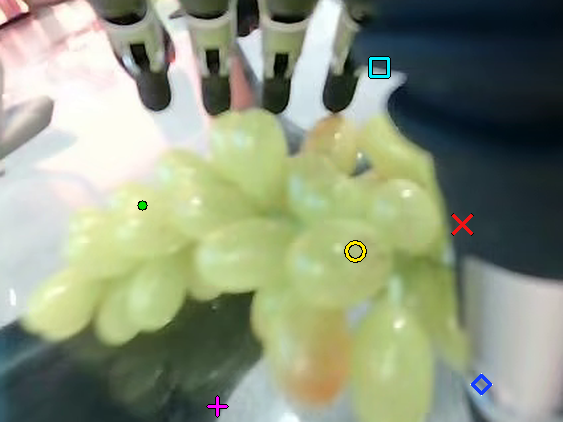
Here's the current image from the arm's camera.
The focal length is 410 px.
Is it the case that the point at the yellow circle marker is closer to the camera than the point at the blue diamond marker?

no

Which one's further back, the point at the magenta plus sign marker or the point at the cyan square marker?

point at the magenta plus sign marker

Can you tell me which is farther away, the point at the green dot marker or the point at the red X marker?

point at the green dot marker

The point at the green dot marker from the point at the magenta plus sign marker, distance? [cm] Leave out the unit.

7.7

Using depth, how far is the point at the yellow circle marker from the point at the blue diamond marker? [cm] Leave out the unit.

4.5

